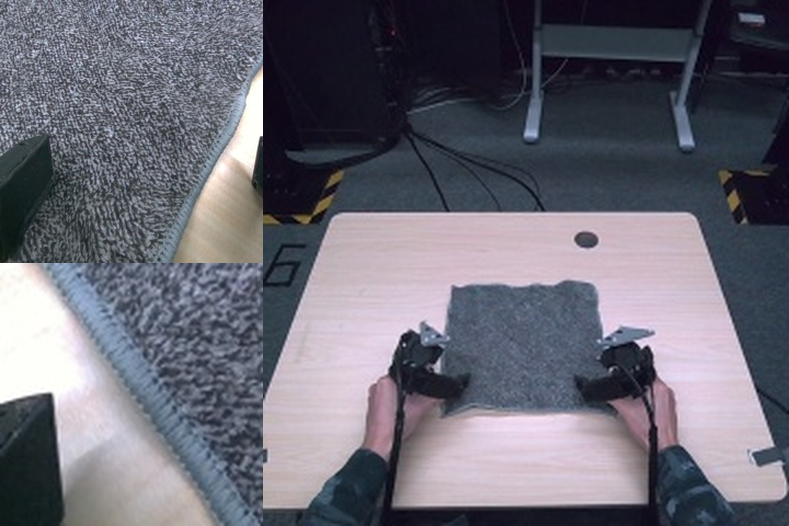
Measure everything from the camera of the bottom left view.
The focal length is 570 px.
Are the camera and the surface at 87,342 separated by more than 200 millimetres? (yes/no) no
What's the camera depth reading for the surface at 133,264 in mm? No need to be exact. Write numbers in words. one hundred seven millimetres
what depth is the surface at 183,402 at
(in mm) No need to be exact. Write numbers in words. ninety-seven millimetres
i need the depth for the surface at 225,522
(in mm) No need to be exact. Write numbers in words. one hundred one millimetres
